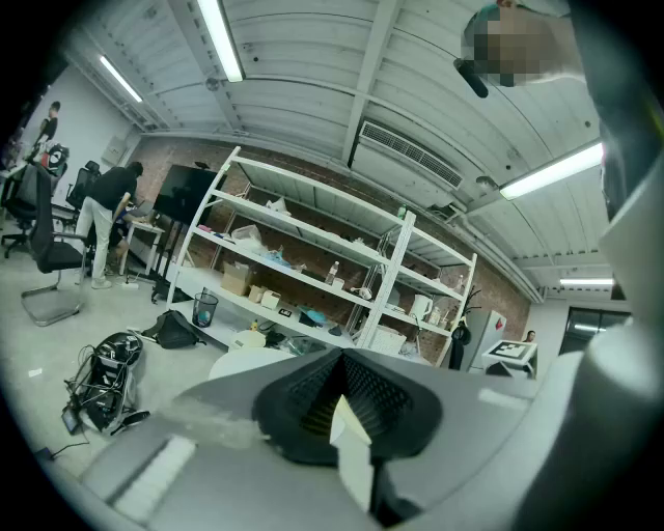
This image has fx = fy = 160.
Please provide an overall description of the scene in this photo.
The photo is a tilted, wide-angle view of an indoor workspace with a white metal ceiling, strip lights and a brick wall. White shelving holding assorted items stands in the middle, while several people, office chairs and desks are visible around the room. A dark, textured gripper is in the foreground, and a person with a blurred face is at the upper right.
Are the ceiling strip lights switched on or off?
The ceiling strip lights are switched on.
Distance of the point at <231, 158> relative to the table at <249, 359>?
Close to 1.81 m.
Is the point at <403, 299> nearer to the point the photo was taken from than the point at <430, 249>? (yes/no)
no
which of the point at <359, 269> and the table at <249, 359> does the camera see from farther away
Farther: the point at <359, 269>
